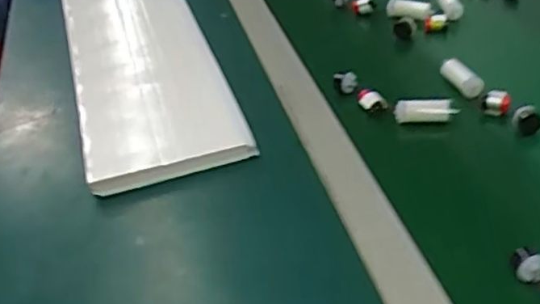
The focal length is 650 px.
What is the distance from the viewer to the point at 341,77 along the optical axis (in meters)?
0.671

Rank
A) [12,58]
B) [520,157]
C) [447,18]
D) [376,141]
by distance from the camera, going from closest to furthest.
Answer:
[520,157] < [376,141] < [447,18] < [12,58]

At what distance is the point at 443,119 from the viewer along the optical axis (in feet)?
2.010

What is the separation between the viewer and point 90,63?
79.6cm

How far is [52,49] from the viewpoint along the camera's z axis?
0.822m

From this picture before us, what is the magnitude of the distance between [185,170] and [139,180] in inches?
1.70

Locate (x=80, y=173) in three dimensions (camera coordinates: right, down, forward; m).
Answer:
(-0.174, 0.020, 0.603)

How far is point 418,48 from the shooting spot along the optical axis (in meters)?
0.775

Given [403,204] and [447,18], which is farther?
[447,18]

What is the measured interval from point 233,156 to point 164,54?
0.783 ft

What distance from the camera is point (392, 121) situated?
63.3 centimetres

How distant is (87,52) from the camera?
806 millimetres

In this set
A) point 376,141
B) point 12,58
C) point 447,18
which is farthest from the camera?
point 12,58

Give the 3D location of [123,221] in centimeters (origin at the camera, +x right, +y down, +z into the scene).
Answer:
(-12.3, 5.8, 55.0)

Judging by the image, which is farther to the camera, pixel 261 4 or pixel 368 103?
pixel 261 4

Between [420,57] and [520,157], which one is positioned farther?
[420,57]

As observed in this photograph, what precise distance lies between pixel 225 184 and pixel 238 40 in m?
0.307

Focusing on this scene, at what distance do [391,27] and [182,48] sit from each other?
249 mm

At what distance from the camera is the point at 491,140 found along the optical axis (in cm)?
60.2

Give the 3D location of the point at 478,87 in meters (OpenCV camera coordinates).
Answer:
(0.208, -0.064, 0.635)

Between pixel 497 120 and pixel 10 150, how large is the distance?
48.3cm

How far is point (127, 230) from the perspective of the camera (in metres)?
0.537

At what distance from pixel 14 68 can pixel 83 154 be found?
0.303 m
